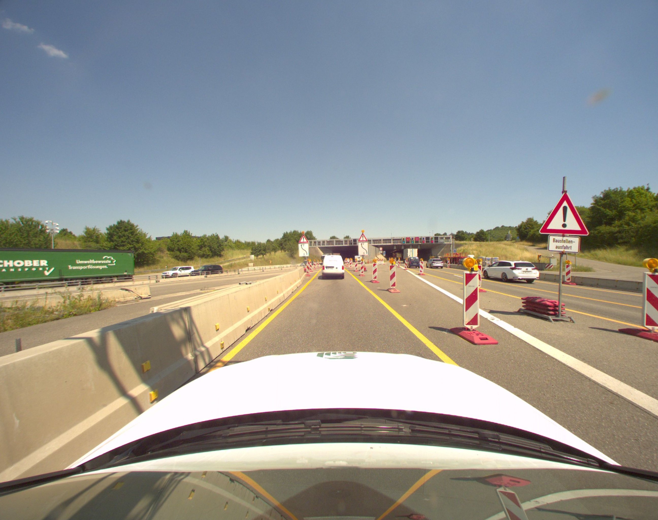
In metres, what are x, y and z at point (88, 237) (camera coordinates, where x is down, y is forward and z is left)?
(-3.94, 46.47, 46.34)

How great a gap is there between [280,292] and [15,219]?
150 ft

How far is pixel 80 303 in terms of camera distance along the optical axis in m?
7.93

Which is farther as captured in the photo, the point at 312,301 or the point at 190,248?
the point at 190,248

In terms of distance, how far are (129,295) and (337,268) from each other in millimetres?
11794

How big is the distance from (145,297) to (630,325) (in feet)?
49.8

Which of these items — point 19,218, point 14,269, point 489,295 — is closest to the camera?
point 489,295

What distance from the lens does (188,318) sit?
342 centimetres

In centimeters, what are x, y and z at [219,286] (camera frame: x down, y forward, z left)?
(170, 1554, 720)

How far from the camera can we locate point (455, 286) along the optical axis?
13.8 meters

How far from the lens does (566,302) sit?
29.1ft

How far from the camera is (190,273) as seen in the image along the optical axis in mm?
34548

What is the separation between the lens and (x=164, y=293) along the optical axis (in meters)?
12.6

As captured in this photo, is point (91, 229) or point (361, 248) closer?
point (361, 248)

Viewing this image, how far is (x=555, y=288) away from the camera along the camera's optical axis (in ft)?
42.8

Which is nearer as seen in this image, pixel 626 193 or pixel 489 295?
pixel 489 295

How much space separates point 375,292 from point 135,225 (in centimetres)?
6332

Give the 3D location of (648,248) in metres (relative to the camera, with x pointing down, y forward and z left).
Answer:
(-1.41, 35.91, -45.92)

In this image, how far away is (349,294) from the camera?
419 inches

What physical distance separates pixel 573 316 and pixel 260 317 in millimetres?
8267

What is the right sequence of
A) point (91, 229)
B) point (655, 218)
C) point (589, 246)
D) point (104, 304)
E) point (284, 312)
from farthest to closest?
point (589, 246) > point (91, 229) > point (655, 218) > point (104, 304) > point (284, 312)

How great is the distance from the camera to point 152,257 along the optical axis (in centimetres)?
5546

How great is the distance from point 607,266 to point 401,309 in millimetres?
42774
